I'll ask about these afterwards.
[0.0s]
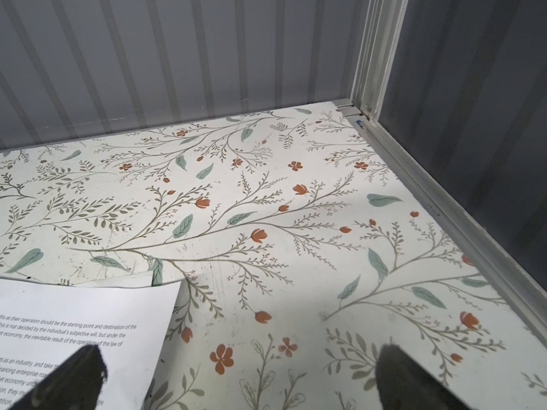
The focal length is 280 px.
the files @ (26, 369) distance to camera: 18 centimeters
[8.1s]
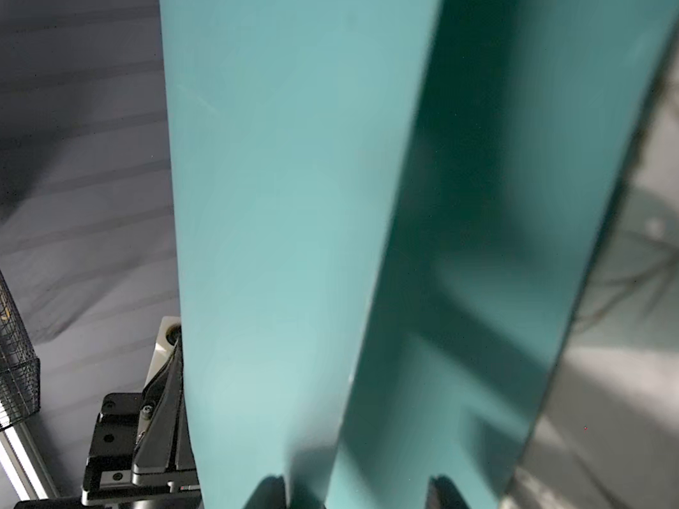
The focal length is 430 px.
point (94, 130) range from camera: 55 centimeters
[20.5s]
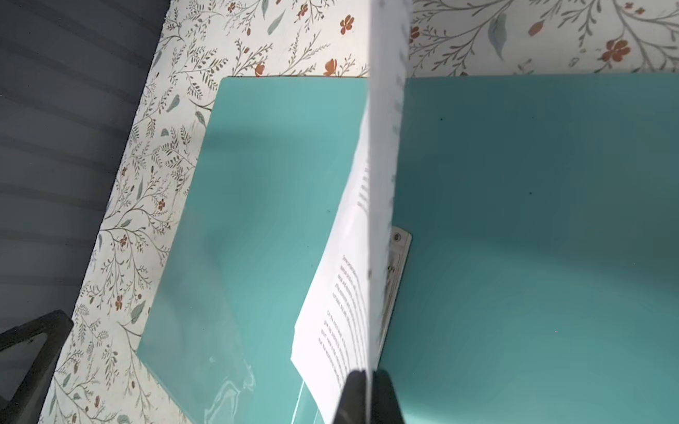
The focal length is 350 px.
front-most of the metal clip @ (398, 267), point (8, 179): the metal clip @ (398, 267)
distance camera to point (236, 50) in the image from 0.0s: 40 centimeters
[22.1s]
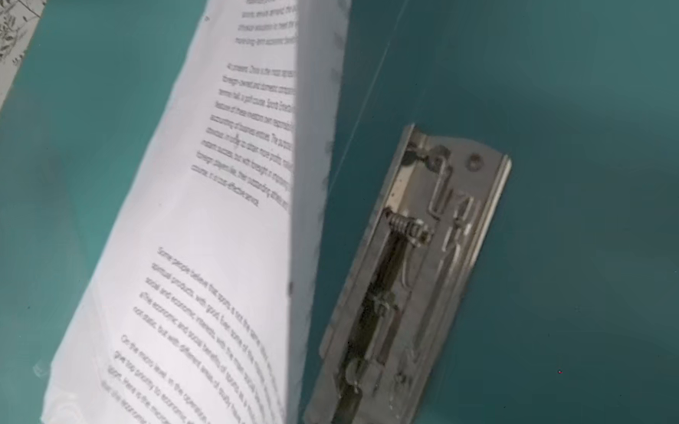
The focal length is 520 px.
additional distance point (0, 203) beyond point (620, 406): 13 centimeters
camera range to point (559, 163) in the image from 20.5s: 18 centimeters
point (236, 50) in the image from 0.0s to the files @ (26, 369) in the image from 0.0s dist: 41 centimeters
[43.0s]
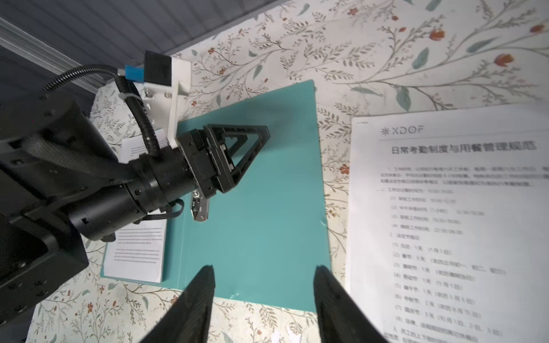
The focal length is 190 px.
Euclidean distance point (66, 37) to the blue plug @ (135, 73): 60 centimeters
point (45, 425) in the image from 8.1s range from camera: 62 centimeters
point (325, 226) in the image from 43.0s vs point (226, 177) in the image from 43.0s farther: point (325, 226) in the image from 43.0s
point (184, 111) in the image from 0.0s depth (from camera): 44 centimeters
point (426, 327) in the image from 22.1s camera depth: 17 centimeters
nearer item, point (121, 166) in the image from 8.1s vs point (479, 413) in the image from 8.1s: point (479, 413) in the image from 8.1s
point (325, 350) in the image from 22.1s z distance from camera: 18 centimeters
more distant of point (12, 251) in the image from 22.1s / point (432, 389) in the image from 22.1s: point (12, 251) in the image from 22.1s
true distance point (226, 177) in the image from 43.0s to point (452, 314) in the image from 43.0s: 25 centimeters
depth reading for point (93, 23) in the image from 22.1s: 27 centimeters
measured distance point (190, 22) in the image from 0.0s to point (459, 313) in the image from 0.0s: 42 centimeters
